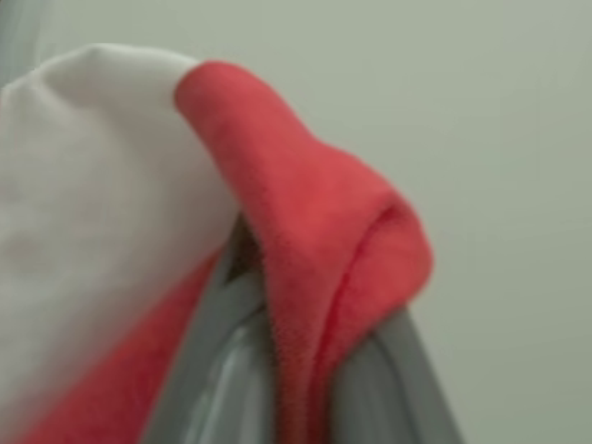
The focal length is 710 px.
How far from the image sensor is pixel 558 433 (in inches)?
34.73

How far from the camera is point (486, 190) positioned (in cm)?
75.6

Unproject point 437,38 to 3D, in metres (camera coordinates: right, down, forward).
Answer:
(0.140, -0.183, 0.684)

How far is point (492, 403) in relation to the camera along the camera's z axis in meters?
0.818

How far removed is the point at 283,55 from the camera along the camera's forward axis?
0.612 m

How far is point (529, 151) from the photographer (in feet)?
2.536

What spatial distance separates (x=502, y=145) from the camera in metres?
0.751

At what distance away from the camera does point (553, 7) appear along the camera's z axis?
746 mm

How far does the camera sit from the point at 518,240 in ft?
2.599

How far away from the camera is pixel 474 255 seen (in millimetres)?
765

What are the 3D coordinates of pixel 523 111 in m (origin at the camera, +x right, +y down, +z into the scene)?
(0.248, -0.121, 0.756)

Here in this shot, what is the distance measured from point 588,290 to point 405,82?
0.381 meters

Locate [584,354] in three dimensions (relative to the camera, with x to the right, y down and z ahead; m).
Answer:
(0.353, 0.162, 0.877)
